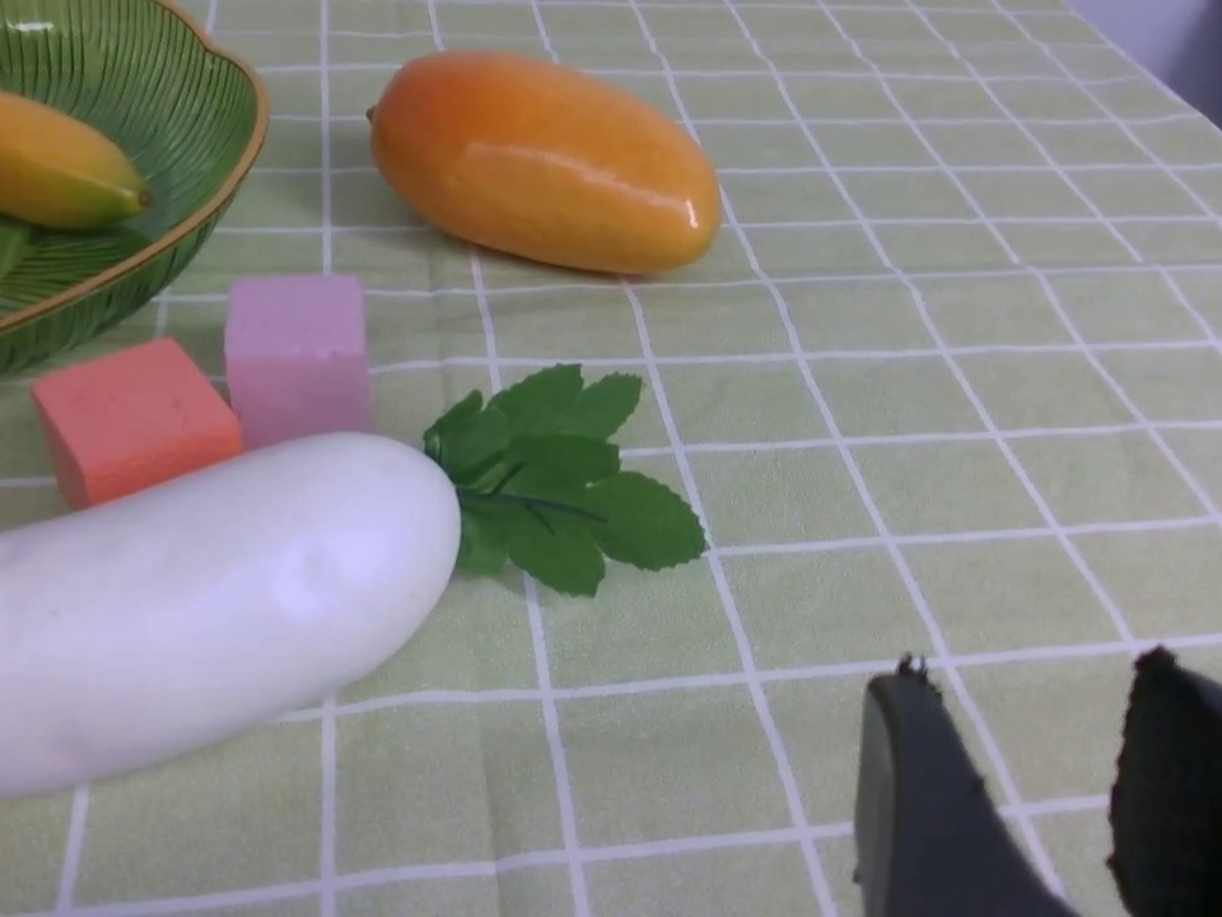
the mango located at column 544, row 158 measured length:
5 in
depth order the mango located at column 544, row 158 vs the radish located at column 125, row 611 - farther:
the mango
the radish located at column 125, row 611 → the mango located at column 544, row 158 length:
8 in
